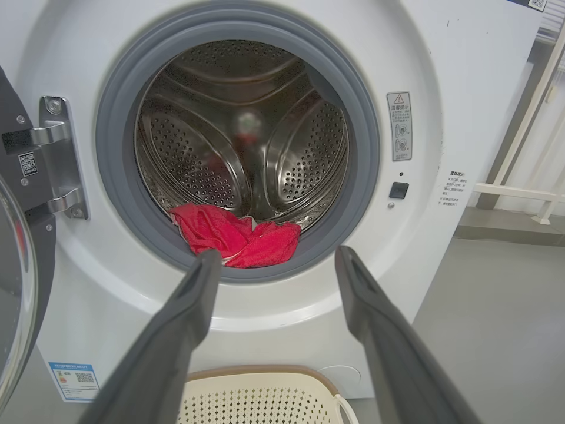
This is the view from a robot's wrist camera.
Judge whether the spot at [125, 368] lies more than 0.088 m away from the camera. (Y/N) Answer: N.
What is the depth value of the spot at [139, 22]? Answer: About 27.3 cm.
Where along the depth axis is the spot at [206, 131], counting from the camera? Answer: About 66.6 cm.
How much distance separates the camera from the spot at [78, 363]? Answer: About 43.0 cm.
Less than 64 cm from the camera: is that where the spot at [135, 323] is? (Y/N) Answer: Y.
